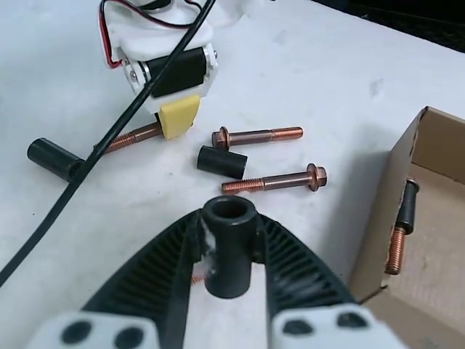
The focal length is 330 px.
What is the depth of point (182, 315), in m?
0.098
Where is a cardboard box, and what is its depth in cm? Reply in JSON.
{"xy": [433, 287], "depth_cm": 20.0}
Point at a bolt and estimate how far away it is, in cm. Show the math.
Location: (314, 177)
Edge pixels: (240, 180), (326, 177)
Size in the image = sqrt((326 - 240)**2 + (180 - 177)**2) = 86 px
Actual size ~ 6.0 cm
Distance = focal length * actual size / size in the image = 330 * 6.0 / 86 = 23.0 cm
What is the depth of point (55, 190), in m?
0.214
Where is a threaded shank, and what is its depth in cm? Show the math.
Location: (231, 188)
Edge pixels: (221, 189), (263, 184)
Size in the image = sqrt((263 - 221)**2 + (189 - 184)**2) = 42 px
Actual size ~ 2.9 cm
Distance = focal length * actual size / size in the image = 330 * 2.9 / 42 = 22.8 cm
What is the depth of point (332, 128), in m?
0.277
